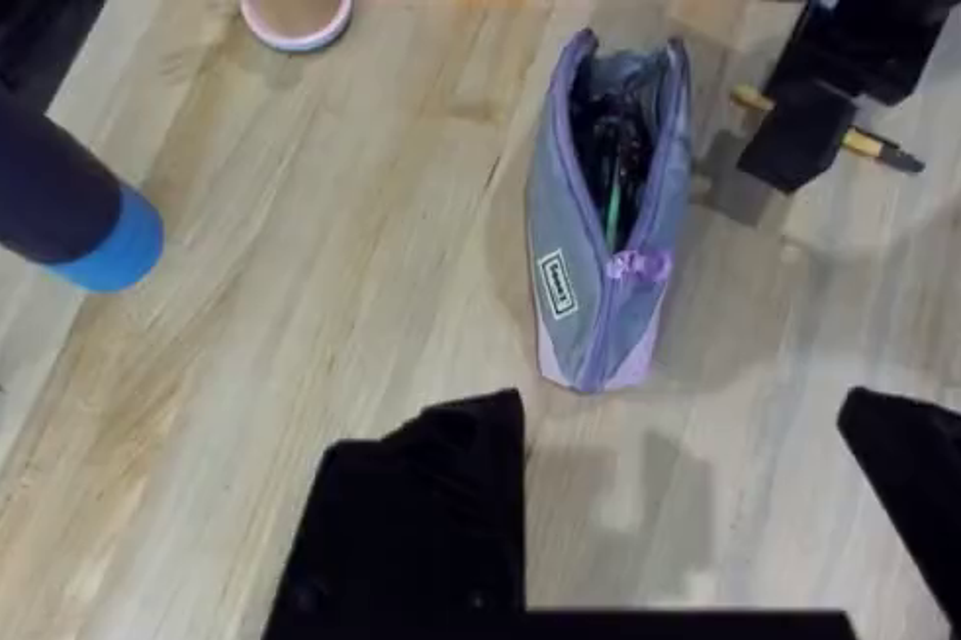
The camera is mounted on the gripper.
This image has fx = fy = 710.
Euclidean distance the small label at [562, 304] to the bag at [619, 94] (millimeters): 160
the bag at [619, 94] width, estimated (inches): 3.7
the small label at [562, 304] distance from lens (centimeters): 43.8
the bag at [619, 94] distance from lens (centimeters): 48.7
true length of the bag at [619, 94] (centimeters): 22.5
